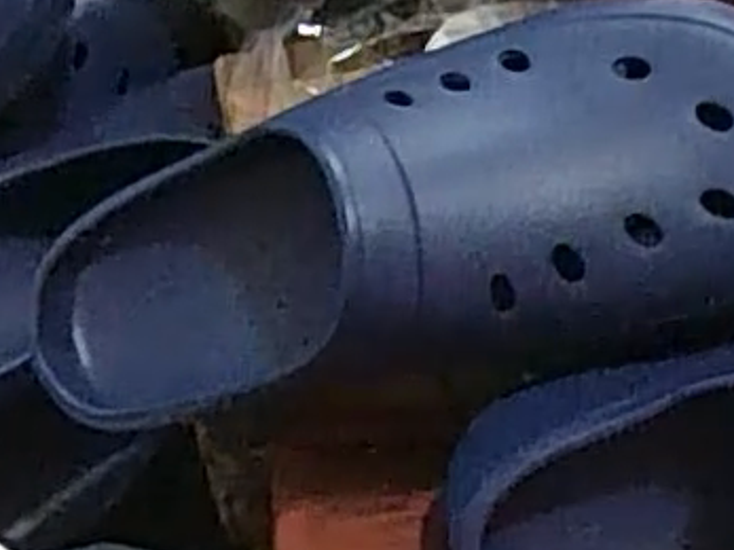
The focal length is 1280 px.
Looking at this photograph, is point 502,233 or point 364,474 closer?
point 502,233

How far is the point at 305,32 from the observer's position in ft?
1.847

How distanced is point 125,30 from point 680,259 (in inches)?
15.03

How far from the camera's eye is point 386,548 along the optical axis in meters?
0.451

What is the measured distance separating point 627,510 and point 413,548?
0.256 ft

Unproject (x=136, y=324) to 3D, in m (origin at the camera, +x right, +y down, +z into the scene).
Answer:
(-0.083, 0.018, 0.474)

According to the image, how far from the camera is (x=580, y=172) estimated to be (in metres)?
0.385

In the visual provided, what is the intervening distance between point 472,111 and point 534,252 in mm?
50

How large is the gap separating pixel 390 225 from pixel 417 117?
38mm

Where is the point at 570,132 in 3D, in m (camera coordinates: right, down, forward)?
(0.062, -0.044, 0.389)

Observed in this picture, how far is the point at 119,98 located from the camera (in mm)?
669

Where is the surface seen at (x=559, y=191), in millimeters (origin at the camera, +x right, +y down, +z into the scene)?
(59, -25, 385)

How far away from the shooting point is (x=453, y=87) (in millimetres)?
403

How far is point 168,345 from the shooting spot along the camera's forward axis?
1.516ft

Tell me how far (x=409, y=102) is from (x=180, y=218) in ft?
0.418

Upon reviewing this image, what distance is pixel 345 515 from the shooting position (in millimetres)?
457

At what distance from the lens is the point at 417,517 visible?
0.452 meters

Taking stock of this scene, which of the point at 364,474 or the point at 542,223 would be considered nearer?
the point at 542,223

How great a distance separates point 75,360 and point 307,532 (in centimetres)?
10.6

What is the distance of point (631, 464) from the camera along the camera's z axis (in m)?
0.416
